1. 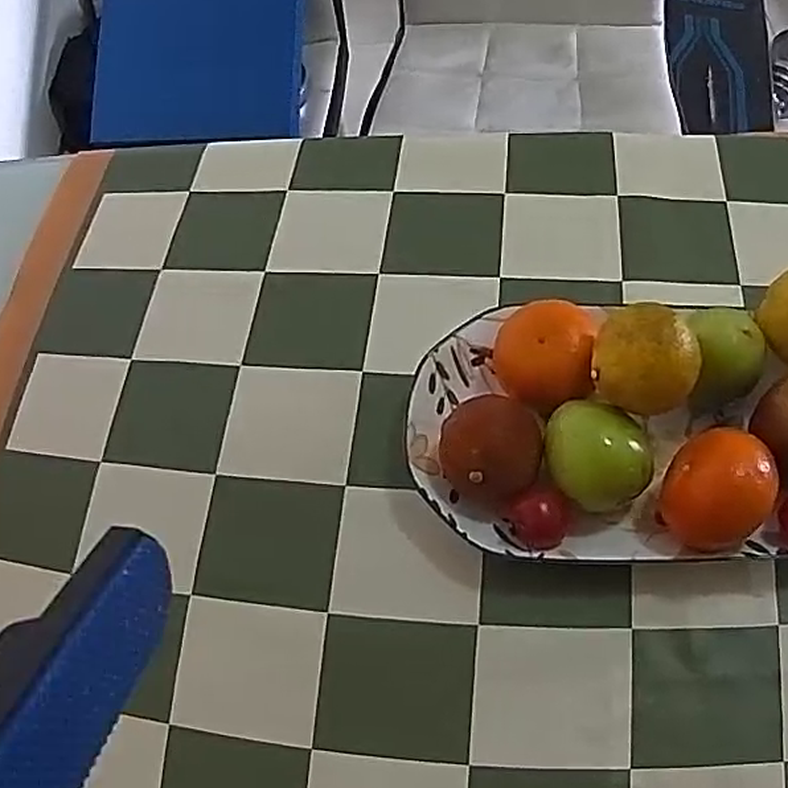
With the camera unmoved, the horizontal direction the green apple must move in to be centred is left.
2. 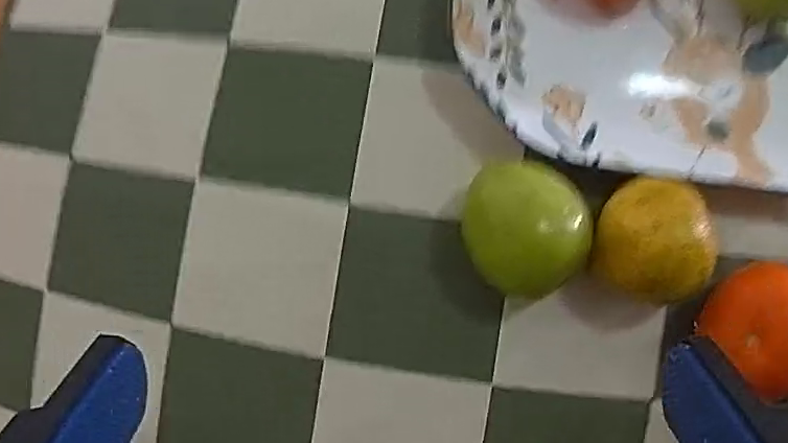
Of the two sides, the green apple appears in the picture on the right.
